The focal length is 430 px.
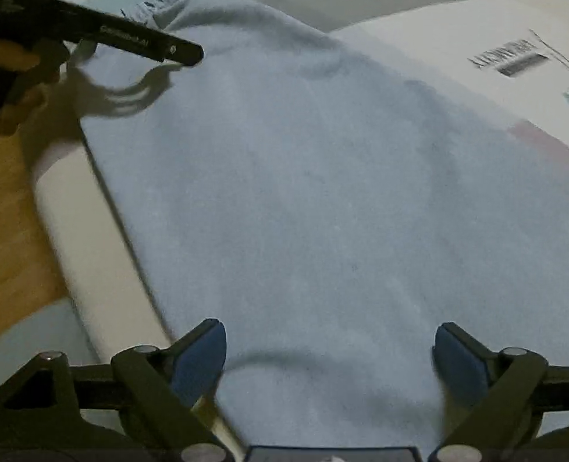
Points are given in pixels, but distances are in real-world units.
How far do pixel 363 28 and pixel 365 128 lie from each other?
160mm

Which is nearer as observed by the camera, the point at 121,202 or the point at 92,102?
the point at 121,202

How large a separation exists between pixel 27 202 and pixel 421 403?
0.247 meters

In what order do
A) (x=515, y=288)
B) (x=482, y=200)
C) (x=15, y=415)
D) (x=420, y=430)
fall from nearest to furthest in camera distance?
(x=15, y=415) → (x=420, y=430) → (x=515, y=288) → (x=482, y=200)

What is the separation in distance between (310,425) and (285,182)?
0.116m

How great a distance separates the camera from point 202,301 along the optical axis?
0.168m

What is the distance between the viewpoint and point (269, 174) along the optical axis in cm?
21.4

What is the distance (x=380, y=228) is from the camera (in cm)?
18.5

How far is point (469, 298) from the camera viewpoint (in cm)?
15.8

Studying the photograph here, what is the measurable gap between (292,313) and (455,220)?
0.085 meters

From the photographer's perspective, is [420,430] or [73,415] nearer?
[73,415]

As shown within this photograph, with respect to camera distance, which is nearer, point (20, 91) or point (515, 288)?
point (515, 288)

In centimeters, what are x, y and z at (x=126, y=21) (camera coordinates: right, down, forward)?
(-10.7, -13.6, 24.9)

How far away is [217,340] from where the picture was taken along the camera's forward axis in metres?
0.128

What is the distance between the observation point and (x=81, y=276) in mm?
184

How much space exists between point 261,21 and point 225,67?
0.060 m

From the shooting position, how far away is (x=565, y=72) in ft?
0.964

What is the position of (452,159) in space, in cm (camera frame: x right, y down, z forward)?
(8.6, -3.7, 21.1)

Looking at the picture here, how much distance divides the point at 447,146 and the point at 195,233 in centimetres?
13.6

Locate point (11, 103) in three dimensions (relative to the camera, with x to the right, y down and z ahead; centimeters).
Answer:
(-18.9, -8.5, 24.5)

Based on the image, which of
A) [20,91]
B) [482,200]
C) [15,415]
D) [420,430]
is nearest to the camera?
[15,415]

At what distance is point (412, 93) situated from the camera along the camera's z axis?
25.0 cm

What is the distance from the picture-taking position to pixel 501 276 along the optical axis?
0.162 m
